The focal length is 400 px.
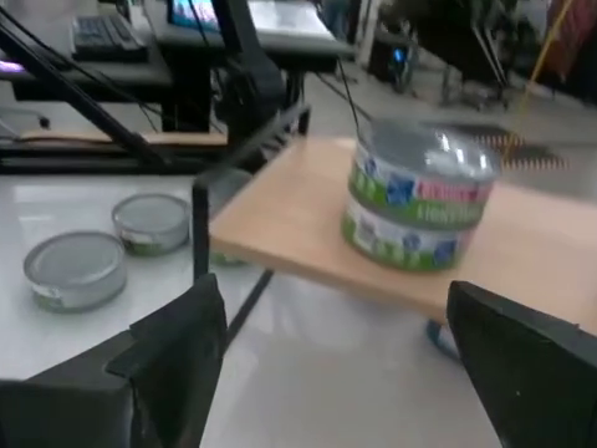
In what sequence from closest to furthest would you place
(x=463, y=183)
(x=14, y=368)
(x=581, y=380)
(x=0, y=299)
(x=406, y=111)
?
(x=581, y=380) < (x=463, y=183) < (x=14, y=368) < (x=0, y=299) < (x=406, y=111)

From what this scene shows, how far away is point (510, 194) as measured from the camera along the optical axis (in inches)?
14.26

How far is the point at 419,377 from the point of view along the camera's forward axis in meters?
0.363

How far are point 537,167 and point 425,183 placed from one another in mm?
3324

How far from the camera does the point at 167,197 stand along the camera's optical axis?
1.657ft

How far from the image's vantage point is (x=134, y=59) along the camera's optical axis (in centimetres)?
90.3

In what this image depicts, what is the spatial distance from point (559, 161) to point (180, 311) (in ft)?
12.450

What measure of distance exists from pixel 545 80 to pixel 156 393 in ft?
18.017

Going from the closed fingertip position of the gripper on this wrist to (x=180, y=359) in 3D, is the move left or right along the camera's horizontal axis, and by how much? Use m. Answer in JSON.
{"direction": "left", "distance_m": 0.034}

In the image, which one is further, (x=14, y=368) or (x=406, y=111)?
(x=406, y=111)

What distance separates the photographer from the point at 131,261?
1.481 ft

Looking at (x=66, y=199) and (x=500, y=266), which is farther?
(x=66, y=199)

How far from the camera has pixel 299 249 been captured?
0.251 meters

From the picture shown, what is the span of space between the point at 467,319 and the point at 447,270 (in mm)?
164

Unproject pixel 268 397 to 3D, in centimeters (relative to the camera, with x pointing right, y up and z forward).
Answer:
(-2.5, -14.2, 32.8)

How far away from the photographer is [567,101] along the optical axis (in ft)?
14.940

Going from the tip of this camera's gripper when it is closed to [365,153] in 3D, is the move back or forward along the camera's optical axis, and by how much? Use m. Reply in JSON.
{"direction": "forward", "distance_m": 0.124}

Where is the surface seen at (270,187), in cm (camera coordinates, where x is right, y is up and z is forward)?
(-2.2, 2.8, 31.3)

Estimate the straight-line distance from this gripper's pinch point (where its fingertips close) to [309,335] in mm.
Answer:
298

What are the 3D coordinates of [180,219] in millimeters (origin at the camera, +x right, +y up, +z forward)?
(-137, 5, 472)

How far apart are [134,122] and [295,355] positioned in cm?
68.0

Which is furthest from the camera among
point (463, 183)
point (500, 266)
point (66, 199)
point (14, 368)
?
point (66, 199)

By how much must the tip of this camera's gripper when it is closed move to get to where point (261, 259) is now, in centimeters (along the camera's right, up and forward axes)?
(-3.4, -0.3, 13.5)

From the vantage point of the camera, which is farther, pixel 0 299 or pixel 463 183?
pixel 0 299

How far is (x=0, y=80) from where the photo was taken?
2.394 feet

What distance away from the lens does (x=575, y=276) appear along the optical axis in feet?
0.866

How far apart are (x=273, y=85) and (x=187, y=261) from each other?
286 mm
